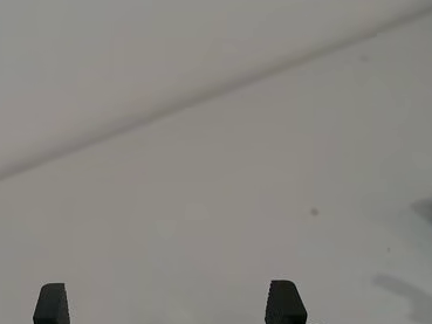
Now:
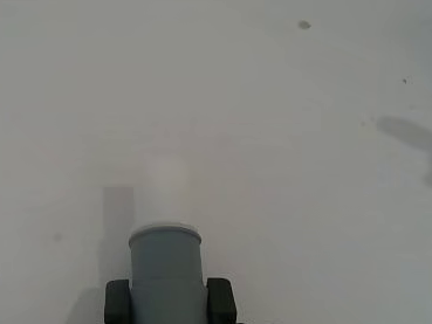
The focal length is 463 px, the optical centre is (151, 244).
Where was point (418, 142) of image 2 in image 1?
[401, 291]
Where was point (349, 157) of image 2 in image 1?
[353, 301]
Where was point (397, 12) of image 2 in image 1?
[377, 202]
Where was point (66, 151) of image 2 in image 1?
[153, 294]
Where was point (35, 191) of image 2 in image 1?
[134, 321]
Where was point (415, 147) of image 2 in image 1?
[399, 295]
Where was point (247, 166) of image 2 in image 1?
hidden
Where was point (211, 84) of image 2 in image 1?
[251, 251]
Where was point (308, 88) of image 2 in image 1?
[320, 254]
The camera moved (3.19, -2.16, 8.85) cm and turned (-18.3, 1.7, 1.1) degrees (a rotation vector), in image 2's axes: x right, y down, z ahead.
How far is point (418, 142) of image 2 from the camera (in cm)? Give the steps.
Same point in image 1: (401, 291)
Lens distortion: small
With the camera's turn undone = (401, 291) rotated by (18.3, -1.7, -1.1) degrees = (388, 137)
Shift in x = 388 - 418 = -30 px
Pixels from centre = 388 - 151 = 237 px
Depth = (focal length * move right - pixels from centre * move ahead) / shift = (463 * 3.19 - 237 * 8.85) / (-30) = (1476.97 - 2097.45) / (-30) = -620.48 / (-30) = 20.7 cm
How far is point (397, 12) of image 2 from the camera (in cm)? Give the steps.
Same point in image 1: (377, 202)
Lens distortion: too large to triangulate
Estimated depth ≈ 25.4 cm
